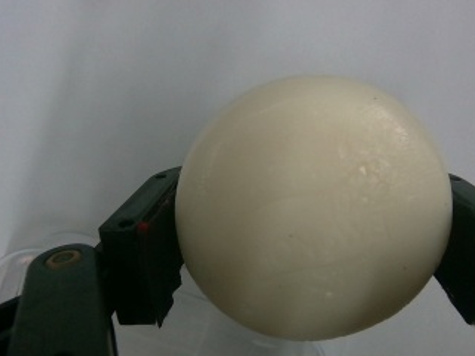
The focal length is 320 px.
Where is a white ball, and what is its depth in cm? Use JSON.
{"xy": [315, 199], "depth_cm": 6.8}
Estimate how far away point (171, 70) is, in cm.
12.7
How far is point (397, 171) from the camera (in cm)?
6.9
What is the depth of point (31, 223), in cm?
13.4
